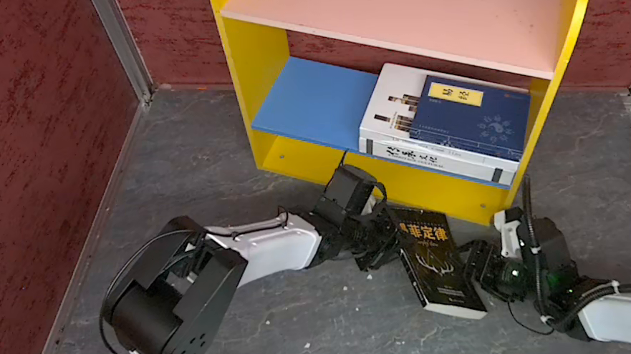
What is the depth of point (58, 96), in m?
0.943
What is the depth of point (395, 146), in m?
0.901
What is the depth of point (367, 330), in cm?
87.7
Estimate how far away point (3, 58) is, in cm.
80.0
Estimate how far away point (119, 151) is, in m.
1.183
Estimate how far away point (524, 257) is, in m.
0.756
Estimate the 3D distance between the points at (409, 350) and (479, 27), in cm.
53.1
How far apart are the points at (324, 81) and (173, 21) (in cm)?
36.7
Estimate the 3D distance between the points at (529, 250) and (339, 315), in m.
0.351
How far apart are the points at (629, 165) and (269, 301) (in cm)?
79.3
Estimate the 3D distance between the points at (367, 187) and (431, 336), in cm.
30.0
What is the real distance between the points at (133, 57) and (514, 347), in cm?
100.3
